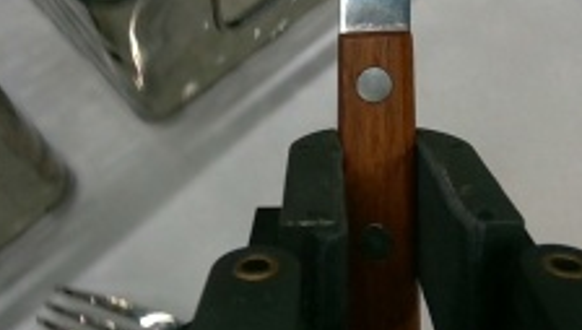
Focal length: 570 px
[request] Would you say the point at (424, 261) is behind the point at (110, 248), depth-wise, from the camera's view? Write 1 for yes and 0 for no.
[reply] 0
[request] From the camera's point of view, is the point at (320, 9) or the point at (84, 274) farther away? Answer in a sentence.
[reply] It's the point at (320, 9).
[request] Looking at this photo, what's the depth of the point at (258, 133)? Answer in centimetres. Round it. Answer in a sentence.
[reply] It's roughly 21 centimetres from the lens.
